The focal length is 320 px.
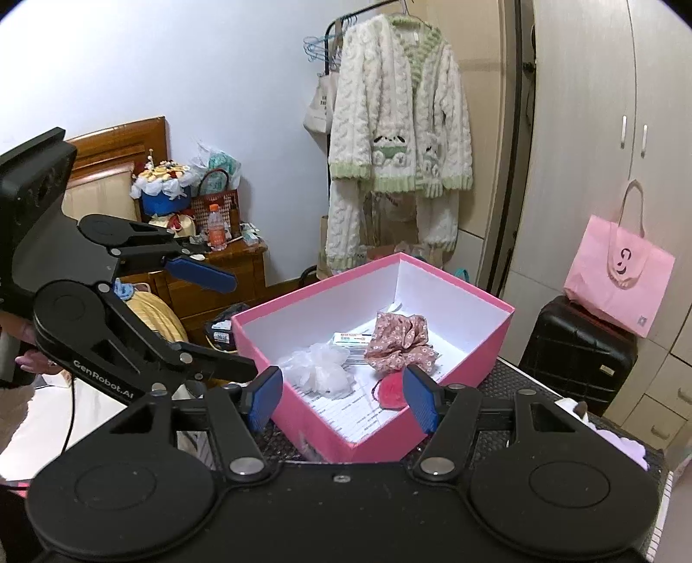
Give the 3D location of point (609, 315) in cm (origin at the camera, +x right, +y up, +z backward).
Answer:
(76.6, -4.2, -68.6)

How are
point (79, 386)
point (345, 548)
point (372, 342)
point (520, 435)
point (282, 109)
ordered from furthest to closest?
point (282, 109), point (79, 386), point (372, 342), point (520, 435), point (345, 548)

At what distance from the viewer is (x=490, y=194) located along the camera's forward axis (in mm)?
1137

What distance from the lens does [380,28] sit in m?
0.750

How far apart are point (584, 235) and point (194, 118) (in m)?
1.522

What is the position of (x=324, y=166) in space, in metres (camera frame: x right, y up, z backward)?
(-0.087, 0.694, -1.562)

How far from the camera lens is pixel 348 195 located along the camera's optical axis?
3.436ft

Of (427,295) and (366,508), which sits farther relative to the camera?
(427,295)

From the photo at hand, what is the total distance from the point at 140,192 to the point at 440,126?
1.142 meters

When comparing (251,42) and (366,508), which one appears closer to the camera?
(366,508)

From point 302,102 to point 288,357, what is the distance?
1377mm

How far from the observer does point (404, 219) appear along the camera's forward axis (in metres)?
1.493

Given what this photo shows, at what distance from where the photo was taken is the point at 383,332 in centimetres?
39.8

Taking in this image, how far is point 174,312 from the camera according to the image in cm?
111.6

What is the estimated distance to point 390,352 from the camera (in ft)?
1.296

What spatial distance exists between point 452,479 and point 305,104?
5.357ft

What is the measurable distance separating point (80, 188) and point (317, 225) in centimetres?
121.1

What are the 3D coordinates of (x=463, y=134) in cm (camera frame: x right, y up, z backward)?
(44.6, 60.4, -100.3)

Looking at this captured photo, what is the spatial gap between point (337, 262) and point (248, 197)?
2.051 feet

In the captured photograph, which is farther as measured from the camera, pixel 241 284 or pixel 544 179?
pixel 241 284

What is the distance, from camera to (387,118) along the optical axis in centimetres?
90.3

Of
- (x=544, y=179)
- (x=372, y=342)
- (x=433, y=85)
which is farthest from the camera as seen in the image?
(x=433, y=85)

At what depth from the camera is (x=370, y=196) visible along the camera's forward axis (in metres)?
1.571
